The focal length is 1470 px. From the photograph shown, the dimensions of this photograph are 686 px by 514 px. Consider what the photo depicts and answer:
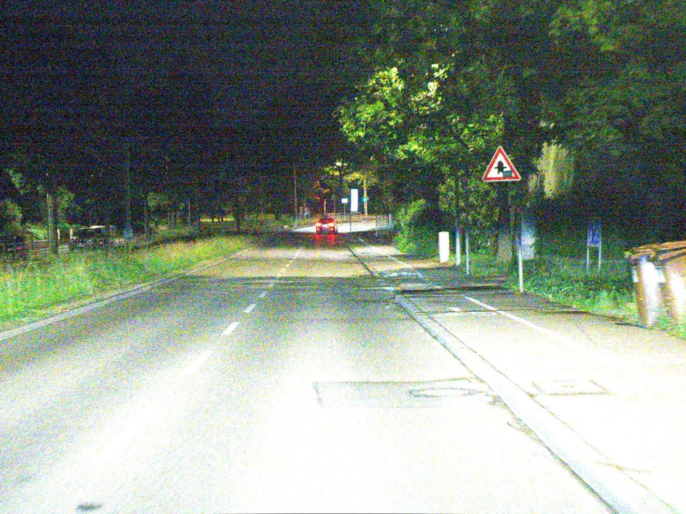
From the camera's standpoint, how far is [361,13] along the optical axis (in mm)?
45689

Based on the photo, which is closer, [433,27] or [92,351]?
[92,351]

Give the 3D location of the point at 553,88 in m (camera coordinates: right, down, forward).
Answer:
(3.56, -2.84, 24.87)

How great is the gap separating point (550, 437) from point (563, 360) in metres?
5.49

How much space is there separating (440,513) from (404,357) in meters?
9.99

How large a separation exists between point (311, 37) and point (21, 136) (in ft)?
80.3

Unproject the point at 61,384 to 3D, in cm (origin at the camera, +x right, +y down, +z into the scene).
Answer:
(-282, 127, 1469)

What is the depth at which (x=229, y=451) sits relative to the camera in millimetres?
10279

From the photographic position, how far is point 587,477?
8.98 meters

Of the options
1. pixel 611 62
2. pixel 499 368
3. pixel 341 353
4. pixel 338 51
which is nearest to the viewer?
pixel 499 368

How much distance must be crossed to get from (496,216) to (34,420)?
43.3m

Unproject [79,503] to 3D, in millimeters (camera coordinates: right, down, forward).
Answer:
(-1482, 1378, 8243)

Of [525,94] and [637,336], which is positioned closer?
[637,336]

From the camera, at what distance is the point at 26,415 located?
1222cm

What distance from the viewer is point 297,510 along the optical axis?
8130mm

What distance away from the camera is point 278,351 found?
19008mm

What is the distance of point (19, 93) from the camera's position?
62.7 m

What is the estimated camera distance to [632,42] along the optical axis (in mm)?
22751

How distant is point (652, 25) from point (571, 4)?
1416 millimetres

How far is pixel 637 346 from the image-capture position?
685 inches

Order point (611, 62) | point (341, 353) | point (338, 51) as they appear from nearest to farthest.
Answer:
point (341, 353) < point (611, 62) < point (338, 51)

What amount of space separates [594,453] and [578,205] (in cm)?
3583

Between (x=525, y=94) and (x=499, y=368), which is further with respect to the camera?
(x=525, y=94)
